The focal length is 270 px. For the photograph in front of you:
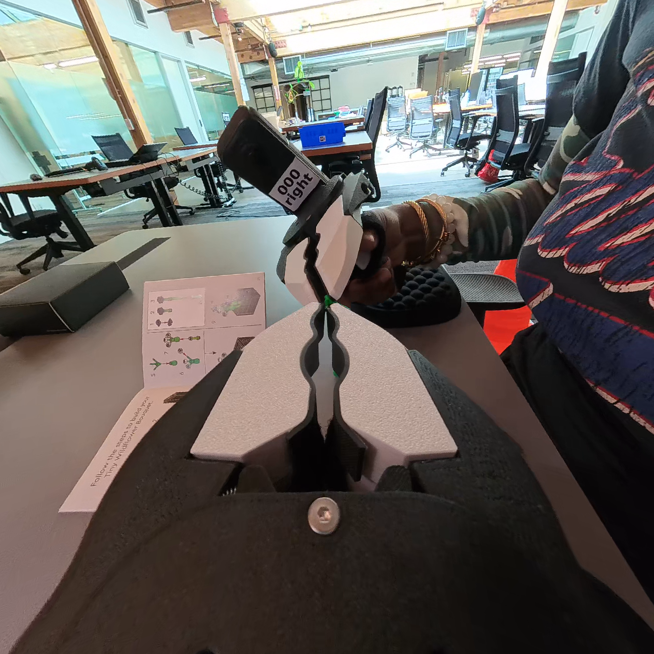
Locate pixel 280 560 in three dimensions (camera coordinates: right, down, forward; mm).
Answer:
(-8, 38, 44)

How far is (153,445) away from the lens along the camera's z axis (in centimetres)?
6.6

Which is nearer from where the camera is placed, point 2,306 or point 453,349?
point 453,349

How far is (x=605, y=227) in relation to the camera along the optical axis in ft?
0.48

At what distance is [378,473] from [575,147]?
36.8 cm

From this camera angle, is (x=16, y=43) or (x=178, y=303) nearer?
(x=178, y=303)

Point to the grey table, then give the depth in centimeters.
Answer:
(219,254), 52.8 centimeters

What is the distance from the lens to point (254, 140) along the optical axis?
0.21 metres

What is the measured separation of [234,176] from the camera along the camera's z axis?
184.95 inches

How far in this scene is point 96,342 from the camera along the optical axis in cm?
33.3

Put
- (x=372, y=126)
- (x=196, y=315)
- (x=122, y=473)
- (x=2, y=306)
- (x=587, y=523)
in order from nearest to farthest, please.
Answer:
(x=122, y=473), (x=587, y=523), (x=196, y=315), (x=2, y=306), (x=372, y=126)

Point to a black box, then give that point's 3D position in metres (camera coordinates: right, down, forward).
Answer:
(60,300), at (-0.328, -0.032, 0.338)

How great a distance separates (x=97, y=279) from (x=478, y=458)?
496mm

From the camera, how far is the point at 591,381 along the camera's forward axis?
0.15 meters

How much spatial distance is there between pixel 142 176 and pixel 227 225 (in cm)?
228.5

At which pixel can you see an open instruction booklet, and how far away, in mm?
[198,325], 255 mm

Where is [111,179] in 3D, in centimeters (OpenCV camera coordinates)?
(-160.1, -109.5, 203.6)

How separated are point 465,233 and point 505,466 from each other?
0.31m

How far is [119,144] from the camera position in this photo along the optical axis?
10.962ft

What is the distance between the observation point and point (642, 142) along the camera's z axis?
0.14 m

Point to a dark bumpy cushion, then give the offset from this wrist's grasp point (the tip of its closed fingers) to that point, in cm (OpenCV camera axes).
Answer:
(417, 293), offset (10.1, -2.7, 16.0)

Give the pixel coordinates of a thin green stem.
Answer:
(328, 300)
